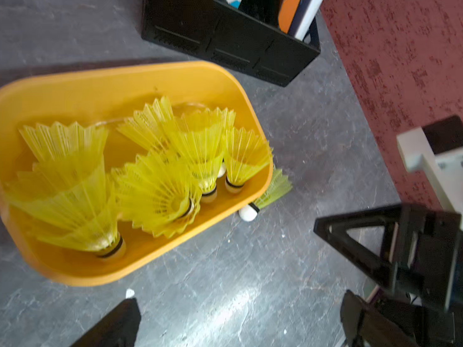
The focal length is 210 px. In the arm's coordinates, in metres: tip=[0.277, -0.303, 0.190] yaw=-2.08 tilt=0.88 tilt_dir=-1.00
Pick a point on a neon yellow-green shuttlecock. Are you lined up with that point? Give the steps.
Neon yellow-green shuttlecock: at (141, 127)
Spot straight below the gripper: (165, 274)
Gap right in the picture ~ -0.045 m
Gap up in the picture ~ 0.139 m
Picture right, in the arm's axes = (cos(yaw), sin(yaw)) = (cos(-2.08), sin(-2.08)) = (-0.487, -0.873)
Picture up, in the arm's axes = (-sin(yaw), cos(yaw)) = (0.873, -0.487)
Move = gap right * picture right + gap up * picture up = -0.045 * (-0.487, -0.873) + 0.139 * (0.873, -0.487) = (0.143, -0.028) m
Goal = tip + move = (0.277, -0.303) + (0.143, -0.028) = (0.420, -0.331) m
Length of the move = sqrt(0.143**2 + (-0.028)**2) = 0.146 m
Lined up (within 0.02 m)? 0.146 >= 0.02, so no
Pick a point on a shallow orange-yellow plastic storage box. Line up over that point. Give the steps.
Shallow orange-yellow plastic storage box: at (89, 97)
Spot straight below the gripper: (165, 274)
Gap right in the picture ~ -0.094 m
Gap up in the picture ~ 0.157 m
Picture right, in the arm's axes = (cos(yaw), sin(yaw)) = (cos(-2.08), sin(-2.08)) = (-0.487, -0.873)
Picture up, in the arm's axes = (-sin(yaw), cos(yaw)) = (0.873, -0.487)
Move = gap right * picture right + gap up * picture up = -0.094 * (-0.487, -0.873) + 0.157 * (0.873, -0.487) = (0.183, 0.006) m
Goal = tip + move = (0.277, -0.303) + (0.183, 0.006) = (0.460, -0.297) m
Length of the move = sqrt(0.183**2 + 0.006**2) = 0.183 m
Lined up before the move (within 0.02 m)? 0.183 >= 0.02, so no
